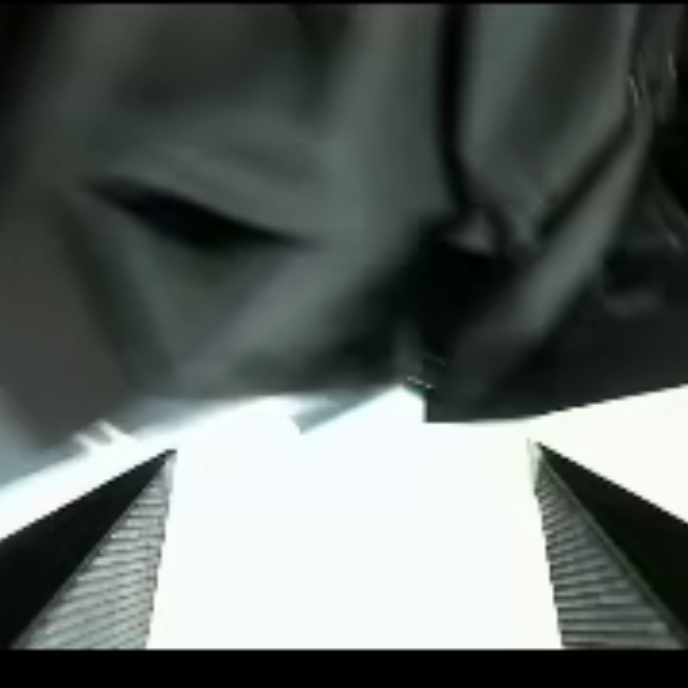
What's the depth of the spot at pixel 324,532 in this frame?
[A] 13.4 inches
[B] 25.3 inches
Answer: [A]
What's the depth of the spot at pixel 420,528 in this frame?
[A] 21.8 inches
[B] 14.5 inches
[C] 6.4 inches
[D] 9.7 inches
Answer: [B]
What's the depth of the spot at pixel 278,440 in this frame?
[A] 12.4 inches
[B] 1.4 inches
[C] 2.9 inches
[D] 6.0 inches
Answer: [A]
